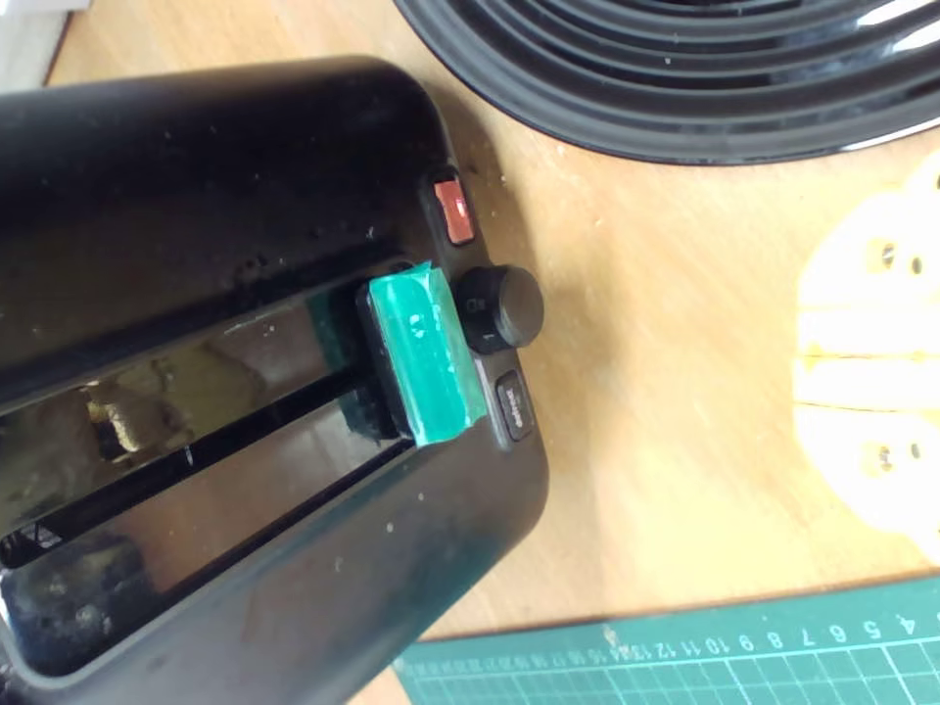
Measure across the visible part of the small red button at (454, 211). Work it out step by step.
True span ≈ 2.9 cm
Endpoints: (445, 181), (465, 243)
Span in pixels = √((465 - 445)² + (243 - 181)²) = 65 px
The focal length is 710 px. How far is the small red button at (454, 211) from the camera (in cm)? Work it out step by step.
Depth = focal length × true span / span in pixels = 710 × 2.9 / 65 = 31.7 cm
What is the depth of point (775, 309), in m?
0.285
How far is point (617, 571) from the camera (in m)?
0.384
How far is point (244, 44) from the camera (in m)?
0.472
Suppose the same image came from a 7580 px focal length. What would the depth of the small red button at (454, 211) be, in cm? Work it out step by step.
Depth = focal length × true span / span in pixels = 7580 × 2.9 / 65 = 338.2 cm
